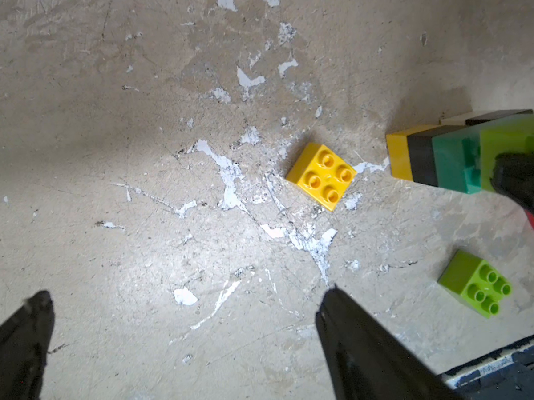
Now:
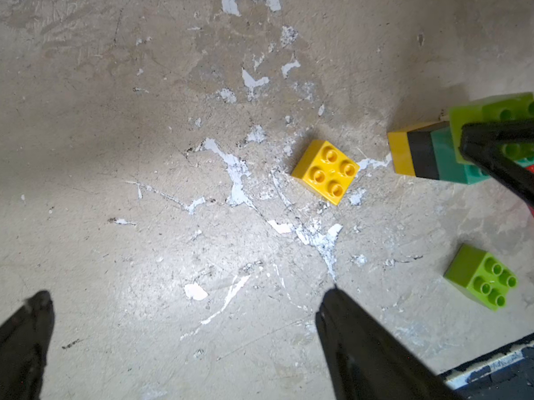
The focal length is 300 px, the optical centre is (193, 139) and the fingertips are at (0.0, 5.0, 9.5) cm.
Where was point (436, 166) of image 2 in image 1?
[435, 172]
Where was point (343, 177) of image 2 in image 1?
[339, 182]
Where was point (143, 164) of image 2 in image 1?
[132, 165]
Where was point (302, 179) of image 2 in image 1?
[297, 184]
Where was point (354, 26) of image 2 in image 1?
[355, 23]
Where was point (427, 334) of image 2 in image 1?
[418, 340]
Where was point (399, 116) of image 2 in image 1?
[398, 119]
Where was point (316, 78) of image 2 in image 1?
[314, 78]
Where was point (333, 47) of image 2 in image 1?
[332, 46]
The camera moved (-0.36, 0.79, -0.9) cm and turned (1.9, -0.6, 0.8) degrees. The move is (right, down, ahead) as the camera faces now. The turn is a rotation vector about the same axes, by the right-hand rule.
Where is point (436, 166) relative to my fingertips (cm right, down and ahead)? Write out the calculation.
Same point in image 1: (435, 172)
Lens distortion: small
With the camera's turn undone = (435, 172) rotated by (-1.9, 0.6, -0.8) degrees = (442, 179)
Shift in y = 179 - 166 = 13 px
Pixels from centre = 179 - 139 = 40 px
Depth = (focal length * move down - pixels from centre * move ahead) / shift = (300 * 0.79 - 40 * (-0.9)) / 13 = (237 - (-36)) / 13 = 273 / 13 = 21.0 cm
Right of the camera = (x - centre x) * depth / focal length = (436 - 193) * 21.0 / 300 = 17.0 cm
Down from the camera = (y - centre y) * depth / focal length = (166 - 139) * 21.0 / 300 = 1.9 cm
Offset = (right, down, depth) - fingertips = (17.0, 1.9, 21.0) - (0.0, 5.0, 9.5) = (17.0, -3.1, 11.5) cm
Between the fingers? no
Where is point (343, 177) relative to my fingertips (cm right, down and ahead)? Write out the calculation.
Same point in image 1: (339, 182)
Lens distortion: small
With the camera's turn undone = (339, 182) rotated by (-1.9, 0.6, -0.8) degrees = (344, 190)
Shift in y = 190 - 177 = 13 px
Pixels from centre = 190 - 139 = 51 px
Depth = (focal length * move down - pixels from centre * move ahead) / shift = (300 * 0.79 - 51 * (-0.9)) / 13 = (237 - (-45.9)) / 13 = 282.9 / 13 = 21.8 cm
Right of the camera ≈ 10.9 cm
Down from the camera ≈ 2.6 cm
Offset = (right, down, depth) - fingertips = (10.9, 2.6, 21.8) - (0.0, 5.0, 9.5) = (10.9, -2.4, 12.3) cm
Between the fingers? no
